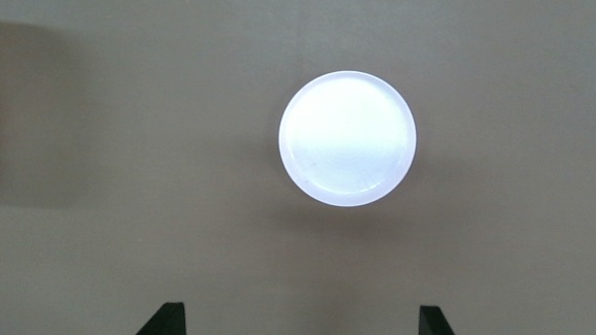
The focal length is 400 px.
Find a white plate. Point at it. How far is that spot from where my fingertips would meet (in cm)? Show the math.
Where the fingertips would meet: pixel (305, 314), depth ≈ 16.4 cm
White plate: pixel (347, 138), depth ≈ 55.3 cm
Ahead = object depth - fingertip depth = 55.3 - 16.4 = 38.9 cm
Right of the fingertips ≈ 3.2 cm
Down from the fingertips ≈ -10.3 cm
Distance = √(ahead² + right² + down²) = √(38.9² + 3.2² + (-10.3)²) = 40.4 cm
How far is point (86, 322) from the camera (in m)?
0.630
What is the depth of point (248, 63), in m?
0.536
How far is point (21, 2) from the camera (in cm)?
52.5
